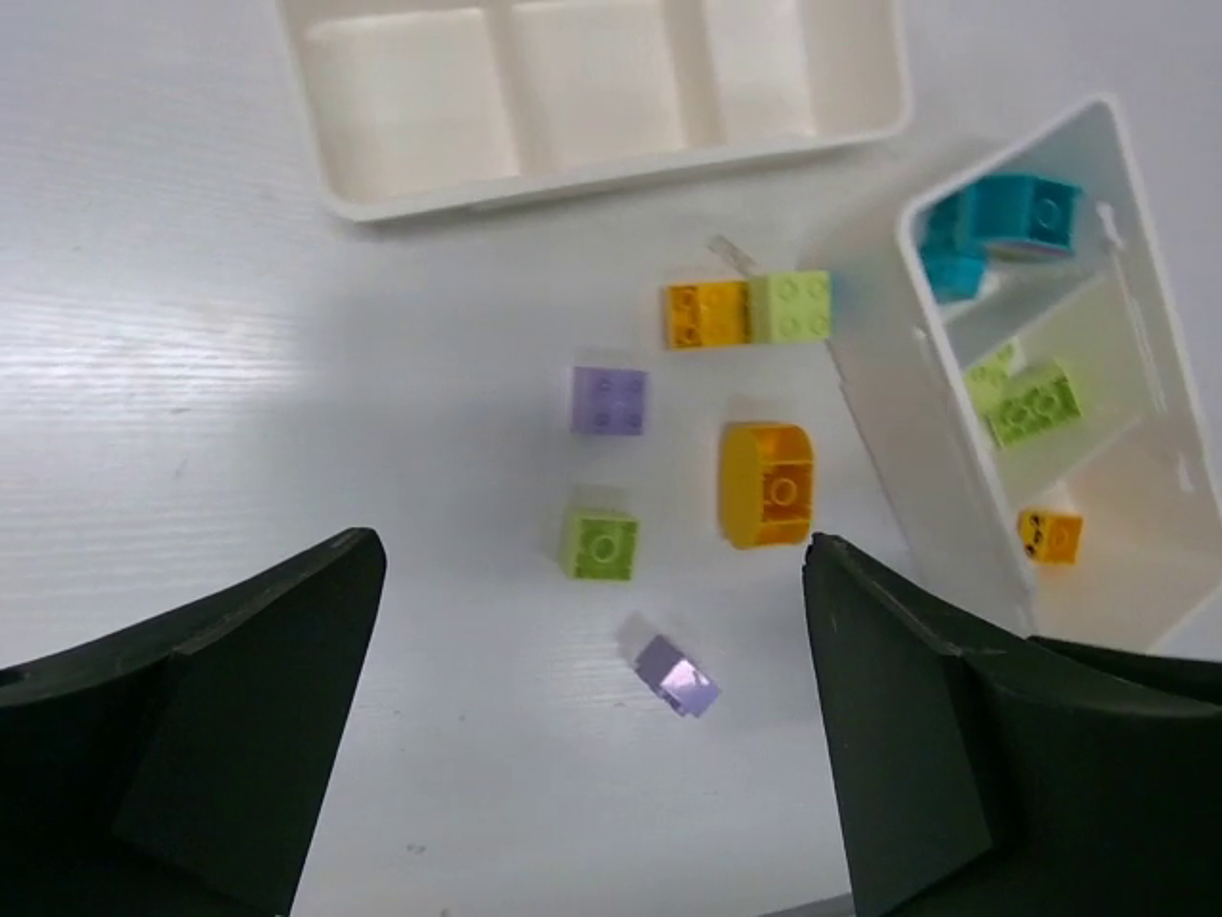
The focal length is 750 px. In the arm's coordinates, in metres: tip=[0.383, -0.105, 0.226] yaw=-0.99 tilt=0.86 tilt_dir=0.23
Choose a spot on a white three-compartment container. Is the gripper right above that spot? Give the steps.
White three-compartment container: pixel (443, 104)
Spot straight below the gripper: (428, 463)
Offset right in the image: about 0.006 m
Offset up in the image: about 0.157 m
Image right, in the arm's axes = (cos(yaw), sin(yaw)) = (cos(-0.99), sin(-0.99)) = (0.549, -0.836)
Image up, in the arm's axes = (-sin(yaw), cos(yaw)) = (0.836, 0.549)
Move = offset right * image right + offset up * image up = 0.006 * (0.549, -0.836) + 0.157 * (0.836, 0.549) = (0.135, 0.081) m
Goal = tip + move = (0.383, -0.105) + (0.135, 0.081) = (0.518, -0.024) m
Distance to move = sqrt(0.135^2 + 0.081^2) = 0.157 m
Lined up (within 0.02 m)? 0.157 >= 0.02, so no
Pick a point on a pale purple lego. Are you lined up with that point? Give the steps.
Pale purple lego: pixel (608, 396)
Spot straight below the gripper: (428, 463)
Offset right in the image: about 0.079 m
Offset up in the image: about 0.031 m
Image right, in the arm's axes = (cos(yaw), sin(yaw)) = (cos(-0.99), sin(-0.99)) = (0.549, -0.836)
Image up, in the arm's axes = (-sin(yaw), cos(yaw)) = (0.836, 0.549)
Move = offset right * image right + offset up * image up = 0.079 * (0.549, -0.836) + 0.031 * (0.836, 0.549) = (0.069, -0.049) m
Goal = tip + move = (0.383, -0.105) + (0.069, -0.049) = (0.452, -0.154) m
Distance to move = sqrt(0.069^2 + (-0.049)^2) = 0.085 m
Lined up (within 0.02 m)? 0.085 >= 0.02, so no
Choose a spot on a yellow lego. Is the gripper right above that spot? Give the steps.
Yellow lego: pixel (766, 507)
Spot straight below the gripper: (428, 463)
Offset right in the image: about 0.162 m
Offset up in the image: about -0.024 m
Image right, in the arm's axes = (cos(yaw), sin(yaw)) = (cos(-0.99), sin(-0.99)) = (0.549, -0.836)
Image up, in the arm's axes = (-sin(yaw), cos(yaw)) = (0.836, 0.549)
Move = offset right * image right + offset up * image up = 0.162 * (0.549, -0.836) + (-0.024) * (0.836, 0.549) = (0.069, -0.149) m
Goal = tip + move = (0.383, -0.105) + (0.069, -0.149) = (0.452, -0.254) m
Distance to move = sqrt(0.069^2 + (-0.149)^2) = 0.164 m
Lined up (within 0.02 m)? 0.164 >= 0.02, so no
